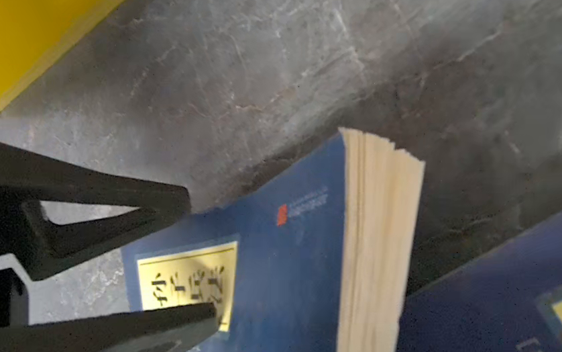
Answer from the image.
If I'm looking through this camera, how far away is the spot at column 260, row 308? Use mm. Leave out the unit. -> 129
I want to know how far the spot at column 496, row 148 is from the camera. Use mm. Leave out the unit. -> 121
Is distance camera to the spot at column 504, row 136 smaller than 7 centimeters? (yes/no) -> No.
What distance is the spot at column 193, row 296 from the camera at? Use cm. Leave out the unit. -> 18.7
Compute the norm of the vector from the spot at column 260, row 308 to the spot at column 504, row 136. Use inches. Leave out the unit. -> 3.2
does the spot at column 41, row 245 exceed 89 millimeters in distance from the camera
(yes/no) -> Yes.
